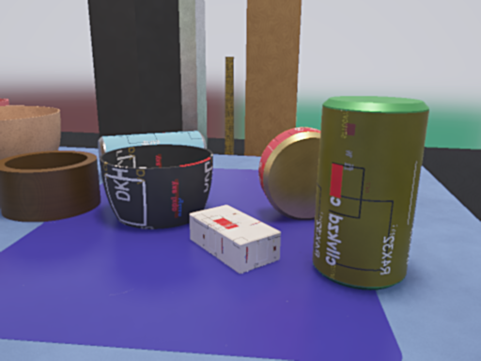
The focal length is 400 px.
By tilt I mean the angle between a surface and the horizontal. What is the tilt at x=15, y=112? approximately 88°
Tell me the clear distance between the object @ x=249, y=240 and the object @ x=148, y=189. approximately 0.9 inches
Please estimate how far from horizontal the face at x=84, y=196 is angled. approximately 90°
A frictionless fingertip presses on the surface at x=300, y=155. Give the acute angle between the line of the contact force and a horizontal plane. approximately 0°
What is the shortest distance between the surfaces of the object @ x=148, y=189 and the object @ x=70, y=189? approximately 0.7 inches
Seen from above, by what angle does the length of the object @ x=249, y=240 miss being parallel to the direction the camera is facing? approximately 36°
